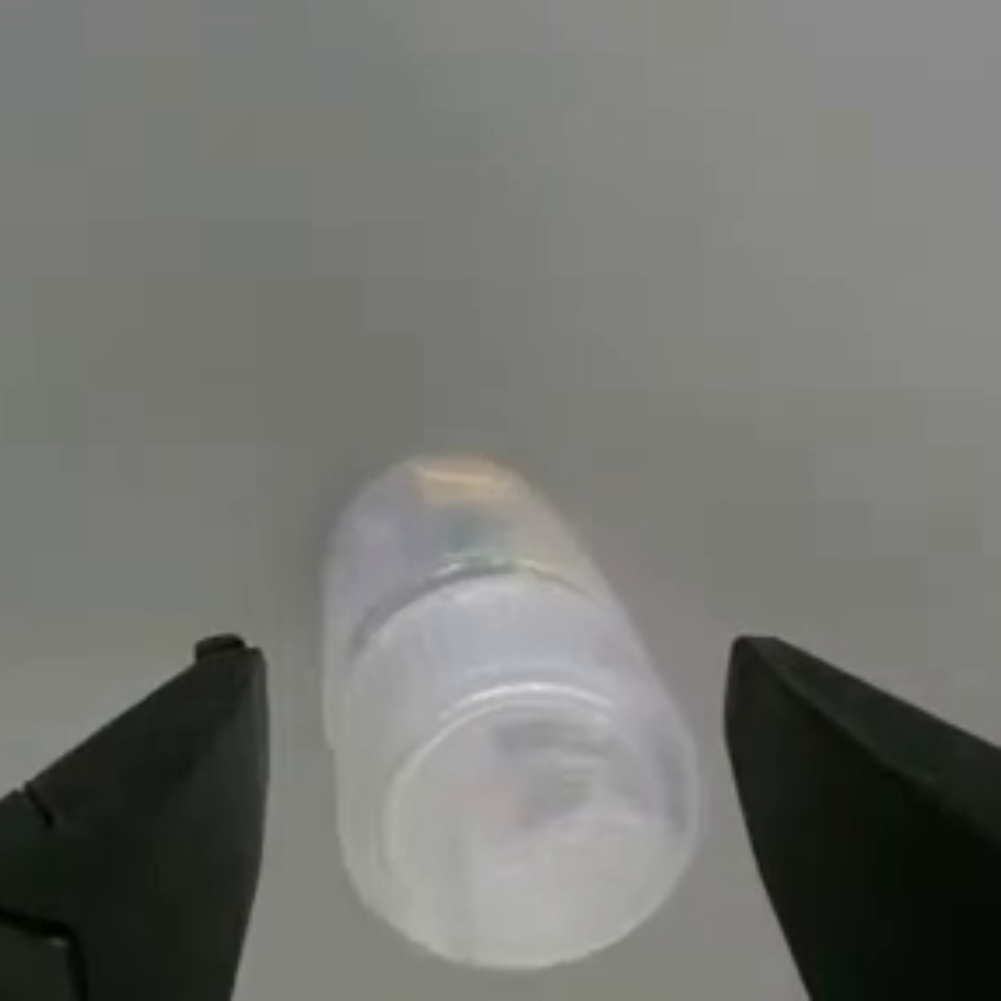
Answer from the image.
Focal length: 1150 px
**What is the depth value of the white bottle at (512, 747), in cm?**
9.4 centimeters

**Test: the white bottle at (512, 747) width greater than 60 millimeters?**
nope

